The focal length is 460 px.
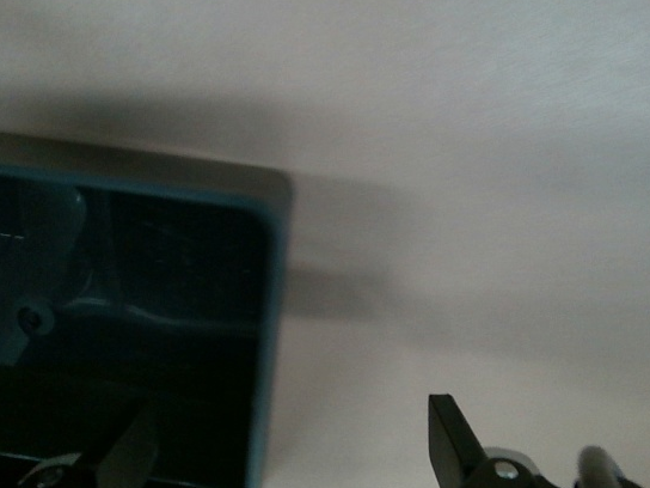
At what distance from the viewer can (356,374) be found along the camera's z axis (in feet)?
0.932

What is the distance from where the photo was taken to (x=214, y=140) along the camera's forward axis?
0.245 metres

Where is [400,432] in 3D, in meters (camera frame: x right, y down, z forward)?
(0.048, 0.119, 0.295)

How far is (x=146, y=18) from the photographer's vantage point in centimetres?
22.9

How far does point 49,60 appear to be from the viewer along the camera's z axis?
240mm

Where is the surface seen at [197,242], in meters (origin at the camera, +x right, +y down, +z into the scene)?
(-0.068, -0.001, 0.248)

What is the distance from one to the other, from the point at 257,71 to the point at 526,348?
0.215 metres

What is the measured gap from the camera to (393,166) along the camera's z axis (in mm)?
242

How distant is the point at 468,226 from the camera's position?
24.9cm

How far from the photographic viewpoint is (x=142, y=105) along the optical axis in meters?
0.242

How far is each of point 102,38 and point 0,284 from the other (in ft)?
0.497

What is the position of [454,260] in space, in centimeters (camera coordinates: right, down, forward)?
(7.2, 0.9, 25.6)

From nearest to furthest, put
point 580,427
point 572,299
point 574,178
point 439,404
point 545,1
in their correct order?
1. point 439,404
2. point 545,1
3. point 574,178
4. point 572,299
5. point 580,427

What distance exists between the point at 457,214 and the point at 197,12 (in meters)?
0.168

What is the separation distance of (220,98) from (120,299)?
0.127 m

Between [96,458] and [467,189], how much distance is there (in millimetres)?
202

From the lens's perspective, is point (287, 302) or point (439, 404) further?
point (287, 302)

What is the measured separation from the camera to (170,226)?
9.70 inches

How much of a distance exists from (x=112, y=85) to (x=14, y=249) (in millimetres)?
108

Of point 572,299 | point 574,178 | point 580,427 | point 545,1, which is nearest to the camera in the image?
point 545,1

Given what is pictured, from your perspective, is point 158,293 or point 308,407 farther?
point 308,407

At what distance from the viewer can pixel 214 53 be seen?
0.232 meters
